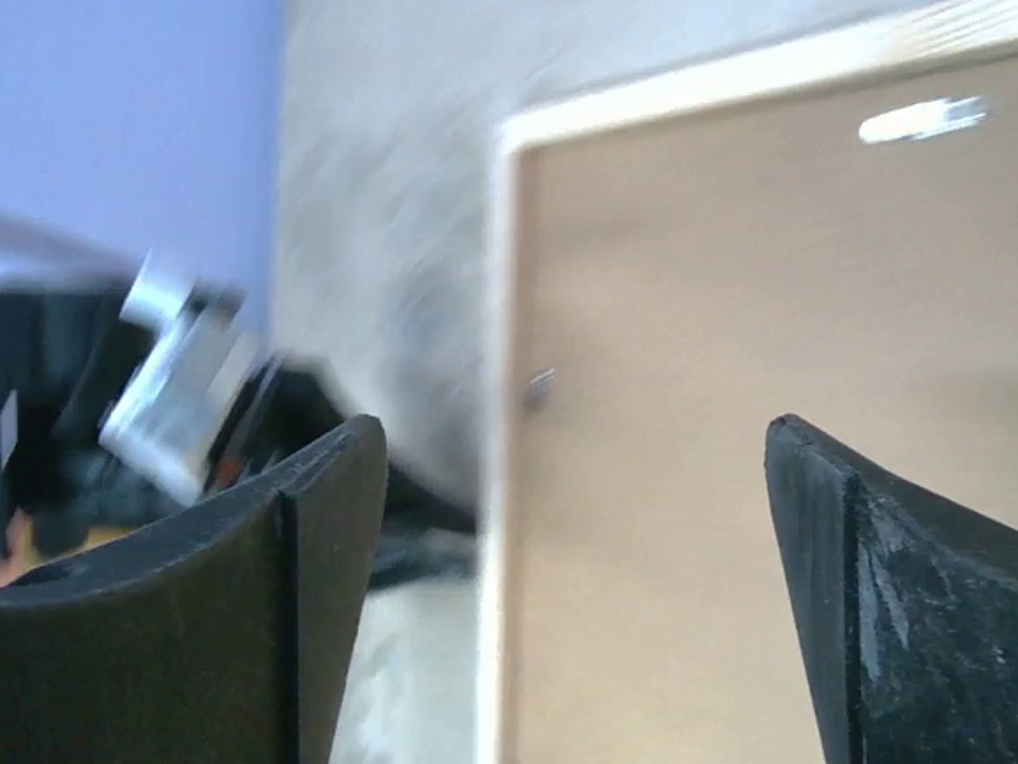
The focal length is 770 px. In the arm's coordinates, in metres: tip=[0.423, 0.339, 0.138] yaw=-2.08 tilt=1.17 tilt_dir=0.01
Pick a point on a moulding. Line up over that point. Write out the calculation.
Moulding: at (500, 447)
Spot straight below the gripper: (892, 412)
Offset right in the picture ≈ -0.204 m
Offset up in the picture ≈ -0.025 m
Picture right, in the arm's axes = (cos(yaw), sin(yaw)) = (cos(-2.08), sin(-2.08)) = (-0.487, -0.873)
Picture up, in the arm's axes = (-sin(yaw), cos(yaw)) = (0.873, -0.487)
Move = offset right × picture right + offset up × picture up = -0.204 × (-0.487, -0.873) + (-0.025) × (0.873, -0.487) = (0.078, 0.190) m
Target = tip + move = (0.423, 0.339) + (0.078, 0.190) = (0.501, 0.529) m
Length of the move = √(0.078² + 0.190²) = 0.205 m
Lined up before moving (within 0.02 m)? 0.205 ≥ 0.02, so no
